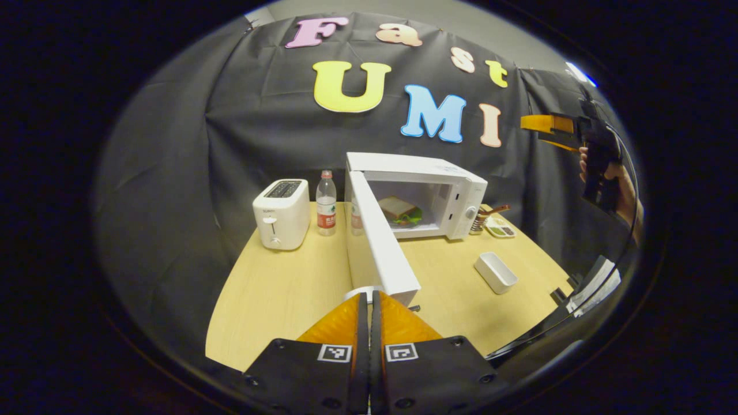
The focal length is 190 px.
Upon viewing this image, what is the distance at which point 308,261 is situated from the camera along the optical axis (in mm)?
492

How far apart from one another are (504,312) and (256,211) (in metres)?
0.751

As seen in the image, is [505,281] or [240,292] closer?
[240,292]

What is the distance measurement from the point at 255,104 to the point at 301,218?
0.625m

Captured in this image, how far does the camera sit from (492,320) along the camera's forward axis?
30.9cm

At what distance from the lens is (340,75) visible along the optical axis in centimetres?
59.4

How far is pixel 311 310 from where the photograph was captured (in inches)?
13.41

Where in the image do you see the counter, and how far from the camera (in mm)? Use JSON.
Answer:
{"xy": [276, 293], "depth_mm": 365}

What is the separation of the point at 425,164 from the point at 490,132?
69.2 cm

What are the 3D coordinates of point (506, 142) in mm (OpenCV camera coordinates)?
(899, -511, 880)

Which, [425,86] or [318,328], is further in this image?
[425,86]

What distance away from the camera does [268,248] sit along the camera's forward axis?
0.498m

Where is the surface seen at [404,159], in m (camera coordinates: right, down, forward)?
(0.130, -0.212, 0.646)

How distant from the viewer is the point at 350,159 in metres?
0.574

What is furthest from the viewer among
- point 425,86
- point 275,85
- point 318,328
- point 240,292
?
point 425,86

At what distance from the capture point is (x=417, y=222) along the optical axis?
65.9 cm

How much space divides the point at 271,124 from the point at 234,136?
0.621 ft

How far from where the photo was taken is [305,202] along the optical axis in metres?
0.598
